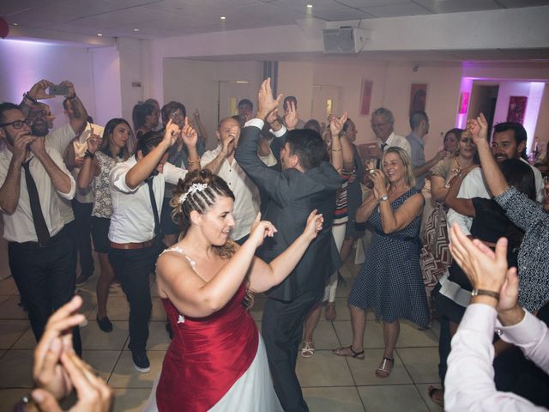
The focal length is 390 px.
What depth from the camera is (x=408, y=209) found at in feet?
8.64

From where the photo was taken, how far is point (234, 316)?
1.73 m

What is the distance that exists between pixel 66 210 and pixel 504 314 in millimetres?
3344

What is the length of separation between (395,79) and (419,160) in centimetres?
629

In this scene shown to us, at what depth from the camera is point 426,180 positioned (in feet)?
15.6

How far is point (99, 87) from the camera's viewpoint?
8.17 m

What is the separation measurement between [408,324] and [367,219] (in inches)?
54.3

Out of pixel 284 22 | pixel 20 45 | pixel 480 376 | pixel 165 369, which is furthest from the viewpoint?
pixel 20 45

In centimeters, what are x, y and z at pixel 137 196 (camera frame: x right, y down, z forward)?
(-93, -6, 267)

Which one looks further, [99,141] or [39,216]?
[99,141]

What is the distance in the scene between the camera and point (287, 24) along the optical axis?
523cm

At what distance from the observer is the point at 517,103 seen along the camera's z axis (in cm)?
1116

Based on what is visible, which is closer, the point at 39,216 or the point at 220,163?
the point at 39,216

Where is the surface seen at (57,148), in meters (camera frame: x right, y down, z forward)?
(-1.84, -0.49, 3.34)

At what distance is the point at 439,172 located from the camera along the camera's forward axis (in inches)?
147

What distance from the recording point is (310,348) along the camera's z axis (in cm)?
320

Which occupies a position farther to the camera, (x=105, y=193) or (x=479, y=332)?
(x=105, y=193)

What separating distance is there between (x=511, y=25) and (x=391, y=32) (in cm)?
121

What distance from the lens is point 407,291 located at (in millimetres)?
2758

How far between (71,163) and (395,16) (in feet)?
12.3

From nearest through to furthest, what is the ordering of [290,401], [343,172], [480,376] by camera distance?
[480,376] → [290,401] → [343,172]

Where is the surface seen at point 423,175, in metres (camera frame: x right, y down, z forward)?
(1.84, -0.38, 4.86)

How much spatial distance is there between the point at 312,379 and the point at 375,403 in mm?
462
